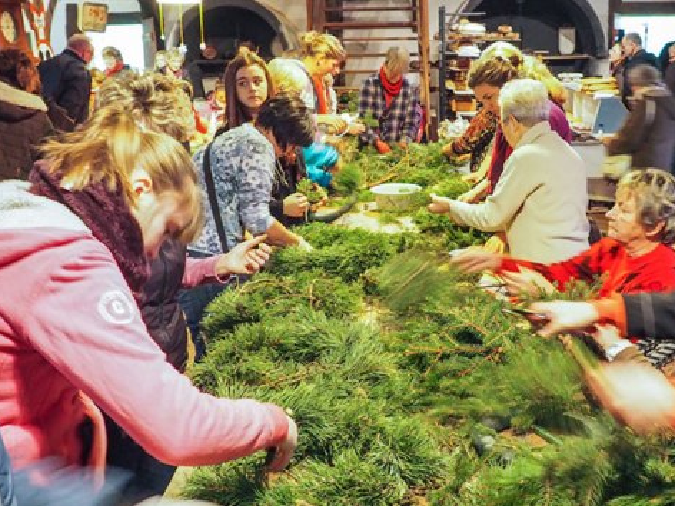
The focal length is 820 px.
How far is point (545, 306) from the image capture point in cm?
185

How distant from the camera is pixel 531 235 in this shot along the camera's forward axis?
3.31 meters

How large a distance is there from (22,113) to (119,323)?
354cm

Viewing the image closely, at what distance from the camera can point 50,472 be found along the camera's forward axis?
1311 millimetres

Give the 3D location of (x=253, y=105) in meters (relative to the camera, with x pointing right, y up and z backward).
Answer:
(-0.37, 0.66, -3.68)

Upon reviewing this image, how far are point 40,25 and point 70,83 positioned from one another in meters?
4.18

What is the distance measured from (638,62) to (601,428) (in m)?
7.83

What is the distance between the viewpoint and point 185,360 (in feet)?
8.24

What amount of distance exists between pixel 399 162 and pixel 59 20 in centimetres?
1097

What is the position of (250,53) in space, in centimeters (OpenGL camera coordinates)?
(-40, 94, -389)

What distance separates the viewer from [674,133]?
3.91 metres

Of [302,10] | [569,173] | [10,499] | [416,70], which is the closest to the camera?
[10,499]

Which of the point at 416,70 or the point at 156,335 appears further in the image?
the point at 416,70

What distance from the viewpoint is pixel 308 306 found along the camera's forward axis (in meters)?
2.42

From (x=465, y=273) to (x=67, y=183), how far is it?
1.18 m

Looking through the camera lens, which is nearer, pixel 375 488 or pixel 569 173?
pixel 375 488

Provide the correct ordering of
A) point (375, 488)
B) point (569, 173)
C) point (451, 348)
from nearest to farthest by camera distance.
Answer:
point (375, 488) < point (451, 348) < point (569, 173)

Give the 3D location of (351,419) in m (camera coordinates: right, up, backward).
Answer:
(0.03, -0.34, -1.68)

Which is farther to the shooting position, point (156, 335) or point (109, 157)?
point (156, 335)

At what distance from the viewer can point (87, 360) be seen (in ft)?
3.87

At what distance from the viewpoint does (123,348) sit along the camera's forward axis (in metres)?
1.19

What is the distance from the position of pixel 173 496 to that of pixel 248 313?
0.85 meters

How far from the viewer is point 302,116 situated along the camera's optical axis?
3347mm
